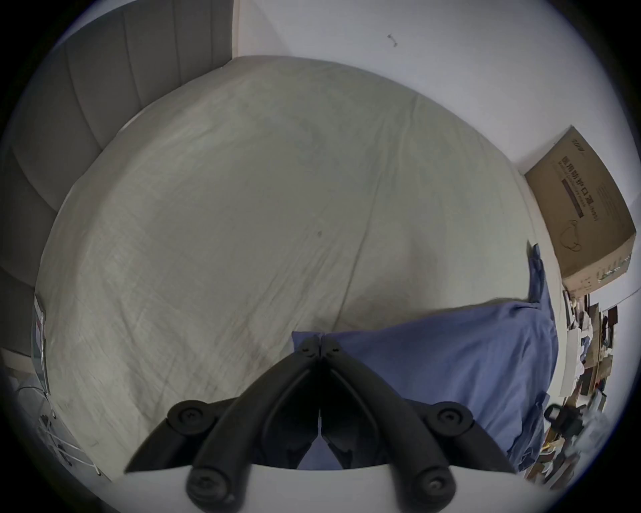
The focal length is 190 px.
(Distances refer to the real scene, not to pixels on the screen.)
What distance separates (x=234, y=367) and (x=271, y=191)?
0.158 metres

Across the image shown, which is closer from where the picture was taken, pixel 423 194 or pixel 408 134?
pixel 423 194

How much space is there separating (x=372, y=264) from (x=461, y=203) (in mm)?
204

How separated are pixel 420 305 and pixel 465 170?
1.031 ft

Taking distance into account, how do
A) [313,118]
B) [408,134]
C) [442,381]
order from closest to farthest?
[442,381] < [313,118] < [408,134]

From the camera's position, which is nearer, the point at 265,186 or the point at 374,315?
the point at 374,315

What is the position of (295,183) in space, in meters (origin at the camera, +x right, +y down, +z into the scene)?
(-0.025, -0.075, 0.183)

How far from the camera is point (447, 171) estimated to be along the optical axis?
0.257 m

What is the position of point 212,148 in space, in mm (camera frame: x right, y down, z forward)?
(-134, -135, 184)

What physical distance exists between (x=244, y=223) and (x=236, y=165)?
7.8 centimetres

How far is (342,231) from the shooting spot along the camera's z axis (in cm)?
17.1

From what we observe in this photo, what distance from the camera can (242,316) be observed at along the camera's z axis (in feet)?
0.428

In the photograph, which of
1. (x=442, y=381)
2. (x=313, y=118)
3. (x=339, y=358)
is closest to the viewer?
(x=339, y=358)

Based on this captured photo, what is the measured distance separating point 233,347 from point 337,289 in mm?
94

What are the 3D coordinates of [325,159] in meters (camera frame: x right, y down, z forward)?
(0.006, -0.115, 0.203)

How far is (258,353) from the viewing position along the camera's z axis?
123 mm

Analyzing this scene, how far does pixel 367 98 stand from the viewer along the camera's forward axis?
31.2cm

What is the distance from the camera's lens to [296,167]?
0.190 m

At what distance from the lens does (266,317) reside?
134 mm

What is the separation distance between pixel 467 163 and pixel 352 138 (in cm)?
28.5

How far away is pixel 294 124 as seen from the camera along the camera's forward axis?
0.730ft

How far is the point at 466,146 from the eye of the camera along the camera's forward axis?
1.137 ft

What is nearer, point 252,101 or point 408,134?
point 252,101
